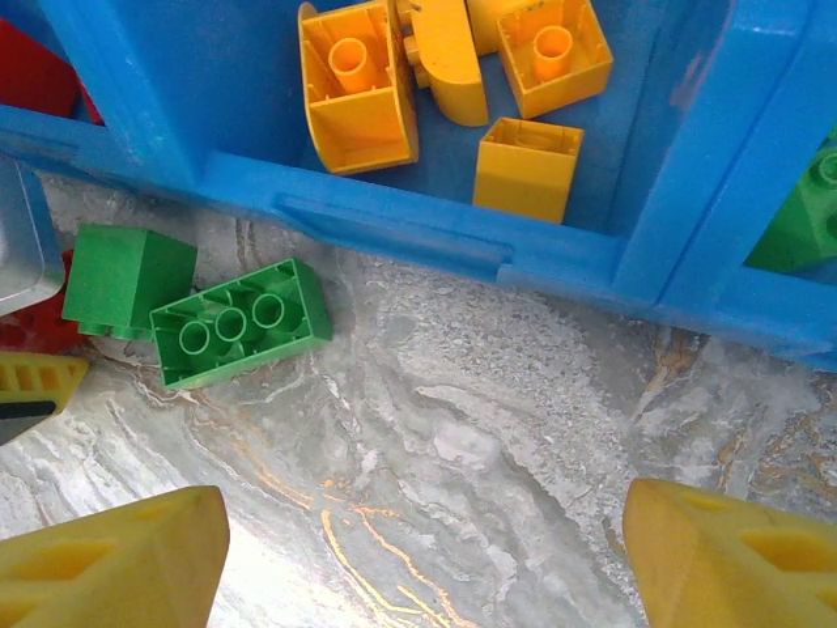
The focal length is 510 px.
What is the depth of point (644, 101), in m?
0.18
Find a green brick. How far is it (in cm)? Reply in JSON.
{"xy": [801, 238], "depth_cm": 14.8}
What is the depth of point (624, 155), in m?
0.19
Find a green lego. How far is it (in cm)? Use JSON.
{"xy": [256, 319], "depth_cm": 19.0}
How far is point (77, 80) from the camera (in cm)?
23.5
